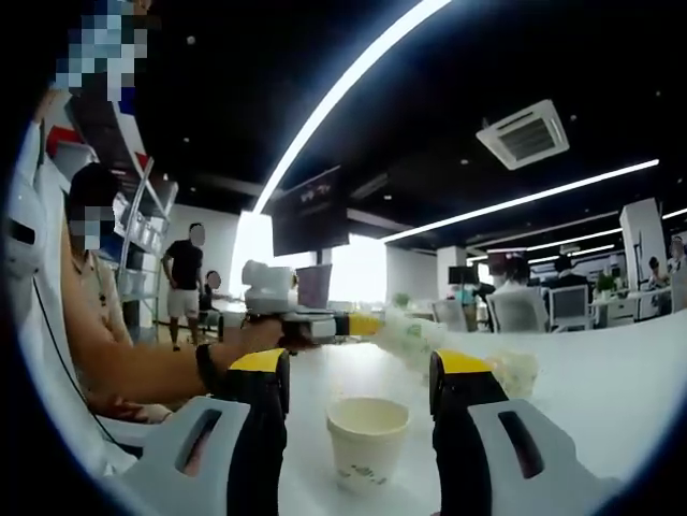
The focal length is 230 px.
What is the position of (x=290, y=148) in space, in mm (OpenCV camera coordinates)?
(-803, -1273, 2538)

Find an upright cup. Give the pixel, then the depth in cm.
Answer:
[368, 441], 12.4 cm

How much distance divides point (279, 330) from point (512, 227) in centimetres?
598.4

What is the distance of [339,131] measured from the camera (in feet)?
8.555

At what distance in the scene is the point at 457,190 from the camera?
3.626 metres

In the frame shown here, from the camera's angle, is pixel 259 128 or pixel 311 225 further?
pixel 259 128

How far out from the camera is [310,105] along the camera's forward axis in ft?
7.110

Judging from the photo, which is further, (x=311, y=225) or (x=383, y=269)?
(x=383, y=269)

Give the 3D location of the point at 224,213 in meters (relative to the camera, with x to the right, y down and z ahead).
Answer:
(-3.088, -0.909, 4.713)

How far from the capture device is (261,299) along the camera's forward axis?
276mm

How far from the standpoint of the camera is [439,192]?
3789 mm

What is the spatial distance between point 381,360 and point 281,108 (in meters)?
2.686

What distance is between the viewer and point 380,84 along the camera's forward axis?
185.4cm

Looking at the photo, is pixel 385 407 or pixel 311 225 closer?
pixel 385 407

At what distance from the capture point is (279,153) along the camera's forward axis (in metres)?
3.000

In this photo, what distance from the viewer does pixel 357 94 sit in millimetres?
2006

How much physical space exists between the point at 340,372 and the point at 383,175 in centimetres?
337.2

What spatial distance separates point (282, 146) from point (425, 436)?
132.24 inches
